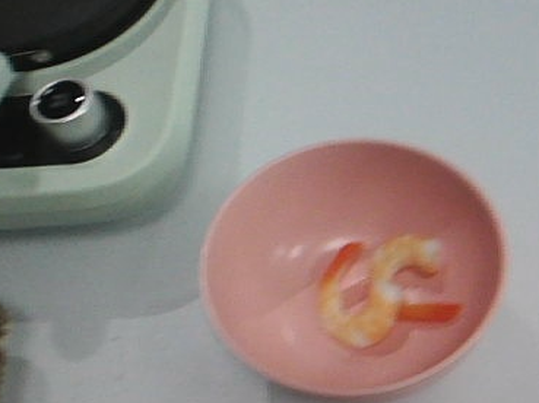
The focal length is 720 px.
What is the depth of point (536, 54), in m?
0.438
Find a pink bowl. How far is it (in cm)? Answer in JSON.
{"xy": [332, 194], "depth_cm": 35.8}
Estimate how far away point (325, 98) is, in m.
0.444
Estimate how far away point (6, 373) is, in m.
0.381
